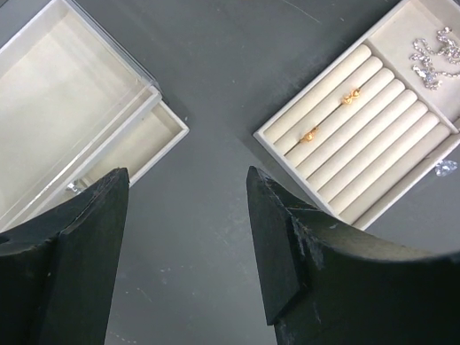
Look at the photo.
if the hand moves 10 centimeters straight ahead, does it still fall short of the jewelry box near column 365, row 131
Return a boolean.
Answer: true
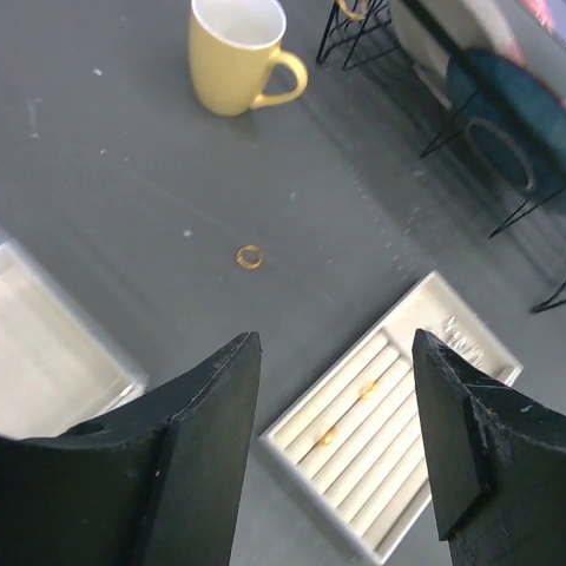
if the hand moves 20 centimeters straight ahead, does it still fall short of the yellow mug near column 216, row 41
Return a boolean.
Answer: true
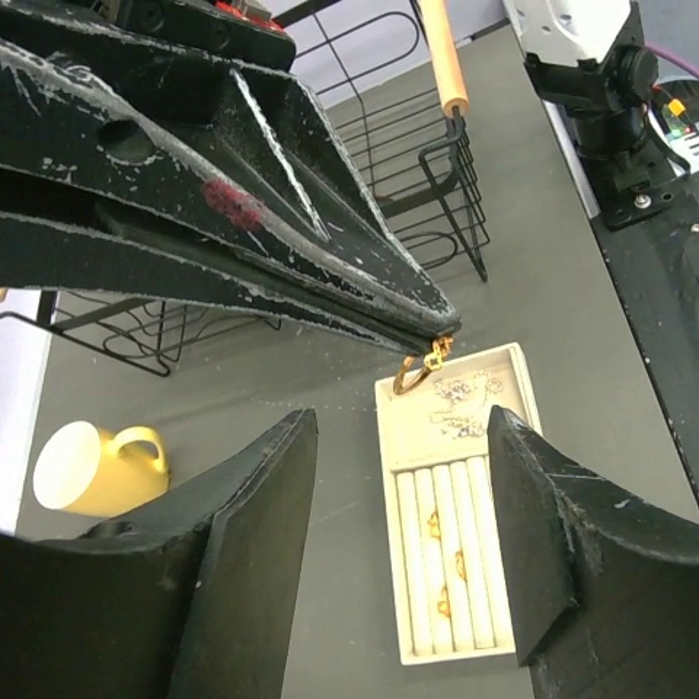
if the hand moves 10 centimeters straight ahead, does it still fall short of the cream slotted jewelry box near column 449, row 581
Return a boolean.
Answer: false
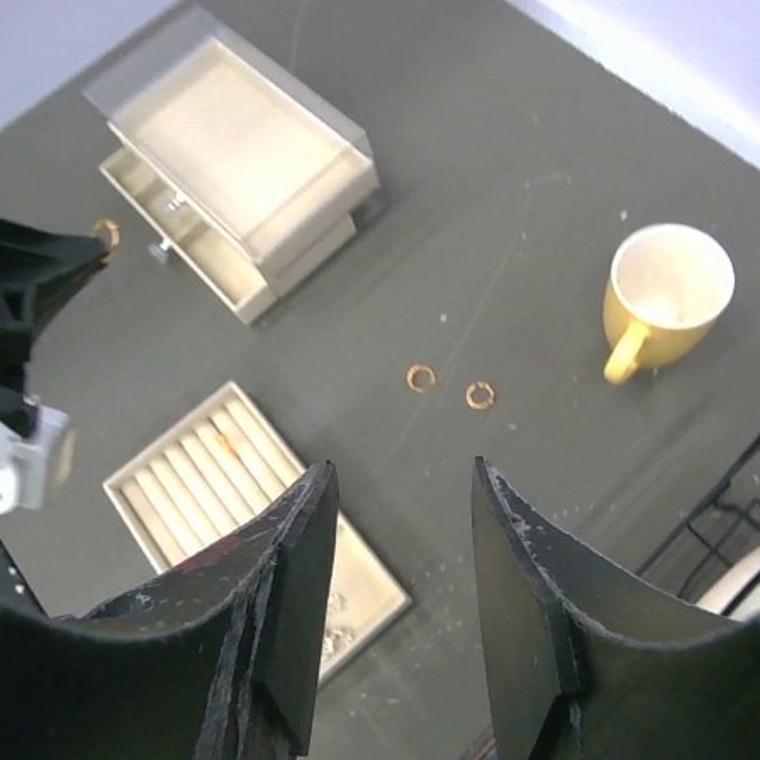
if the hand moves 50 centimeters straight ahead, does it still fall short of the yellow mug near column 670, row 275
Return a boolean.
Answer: false
